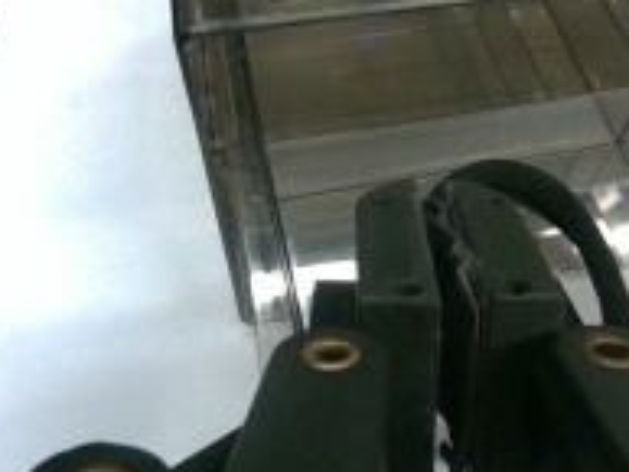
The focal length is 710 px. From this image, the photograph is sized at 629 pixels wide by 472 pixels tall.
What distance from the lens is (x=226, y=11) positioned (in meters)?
0.115

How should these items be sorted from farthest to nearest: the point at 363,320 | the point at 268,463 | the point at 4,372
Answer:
the point at 4,372 → the point at 363,320 → the point at 268,463

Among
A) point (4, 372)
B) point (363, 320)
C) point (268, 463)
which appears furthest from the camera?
point (4, 372)

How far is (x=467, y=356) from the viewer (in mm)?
82

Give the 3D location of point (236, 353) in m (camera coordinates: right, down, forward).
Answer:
(-0.021, 0.033, 0.200)

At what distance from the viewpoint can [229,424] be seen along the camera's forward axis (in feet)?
0.623

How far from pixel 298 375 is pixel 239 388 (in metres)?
0.129

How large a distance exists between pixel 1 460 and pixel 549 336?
159mm

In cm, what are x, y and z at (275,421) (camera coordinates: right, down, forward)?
(-0.3, 1.7, 6.5)

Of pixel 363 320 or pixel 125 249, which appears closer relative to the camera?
pixel 363 320

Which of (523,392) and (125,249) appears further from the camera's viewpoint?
(125,249)

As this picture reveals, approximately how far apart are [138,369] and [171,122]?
0.088 metres

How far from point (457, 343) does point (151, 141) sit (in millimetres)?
175

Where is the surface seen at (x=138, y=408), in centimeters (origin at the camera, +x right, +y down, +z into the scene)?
(-4.6, 4.6, 19.3)

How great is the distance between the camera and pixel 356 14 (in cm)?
11.5

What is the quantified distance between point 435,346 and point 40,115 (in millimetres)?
201

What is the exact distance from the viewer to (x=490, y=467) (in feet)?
0.273

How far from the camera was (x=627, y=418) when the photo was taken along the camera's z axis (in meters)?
0.063

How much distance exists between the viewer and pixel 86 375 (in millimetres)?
199

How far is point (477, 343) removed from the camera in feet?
0.263

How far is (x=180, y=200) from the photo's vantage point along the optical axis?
0.227 meters

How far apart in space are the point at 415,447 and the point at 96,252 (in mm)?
157
